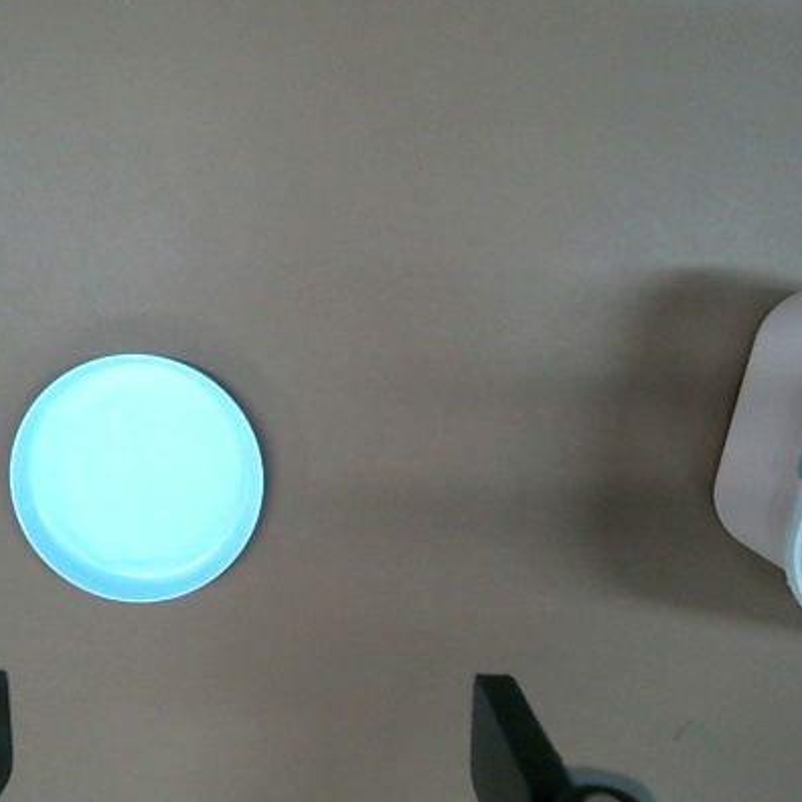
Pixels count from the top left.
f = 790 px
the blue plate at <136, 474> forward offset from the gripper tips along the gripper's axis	423mm.
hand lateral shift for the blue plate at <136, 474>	105mm left.
